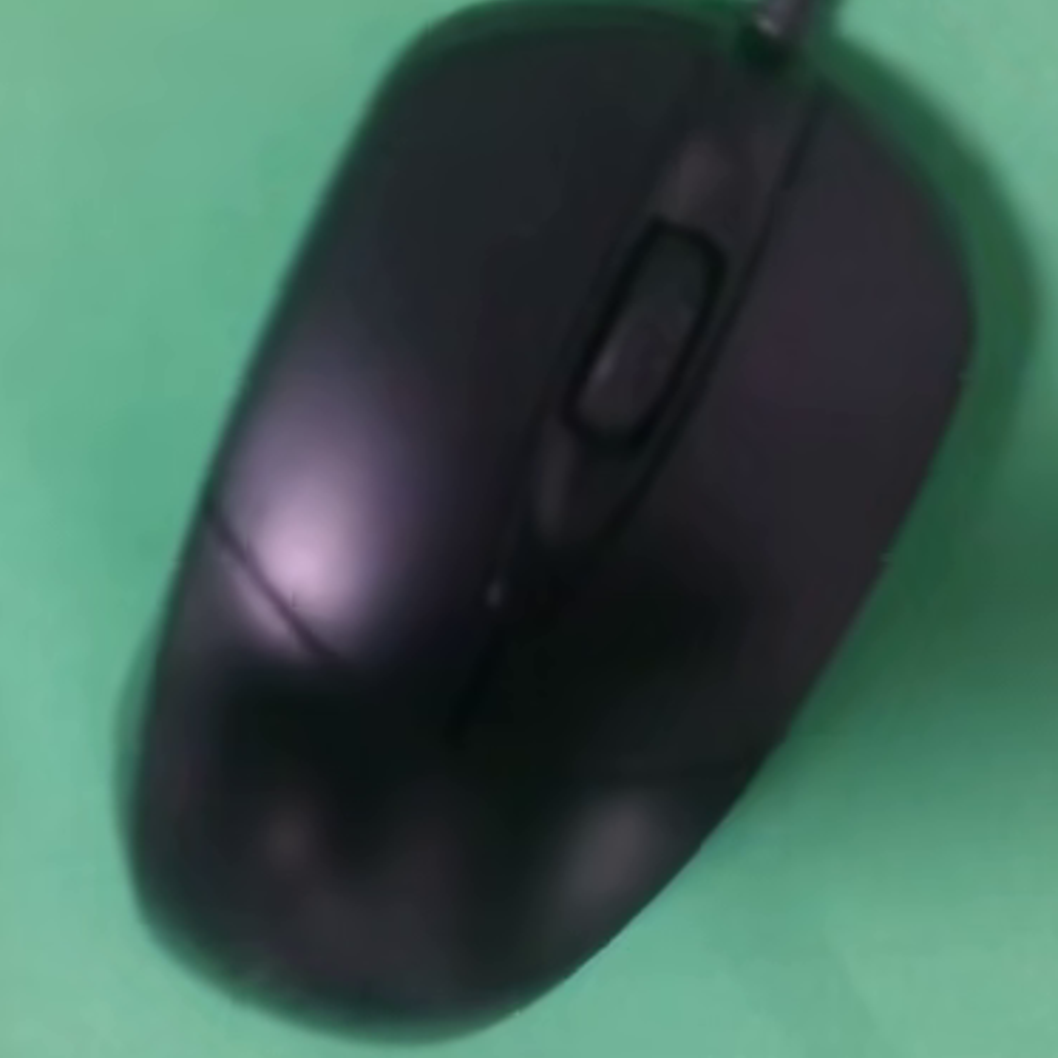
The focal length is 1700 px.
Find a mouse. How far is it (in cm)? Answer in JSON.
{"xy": [602, 390], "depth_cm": 14.5}
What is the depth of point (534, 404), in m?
0.145
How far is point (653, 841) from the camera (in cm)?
15.6
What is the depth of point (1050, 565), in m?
0.175
